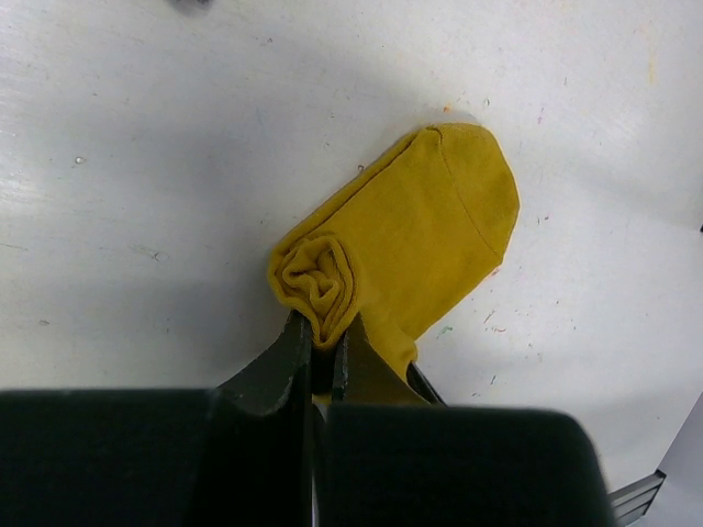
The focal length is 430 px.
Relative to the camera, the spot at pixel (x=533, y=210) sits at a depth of 22 cm.
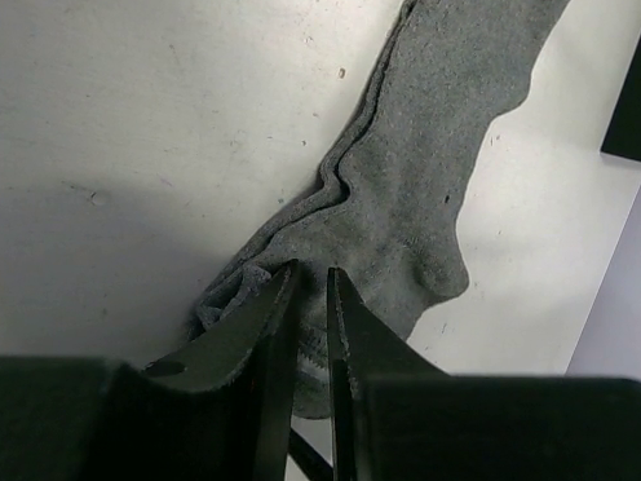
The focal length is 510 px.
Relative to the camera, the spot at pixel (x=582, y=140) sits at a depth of 36 cm.
